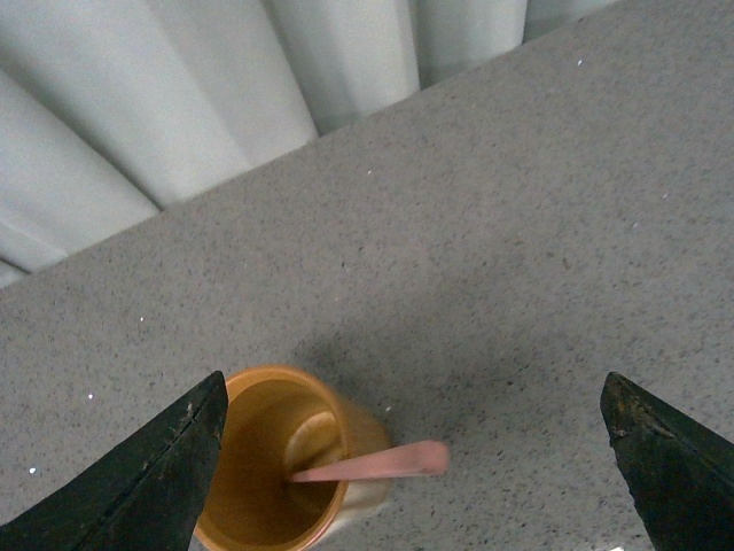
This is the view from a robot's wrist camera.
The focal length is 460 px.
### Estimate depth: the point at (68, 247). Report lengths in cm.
41.9

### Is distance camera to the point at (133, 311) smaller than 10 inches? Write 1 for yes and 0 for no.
0

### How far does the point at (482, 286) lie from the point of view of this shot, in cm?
34.5

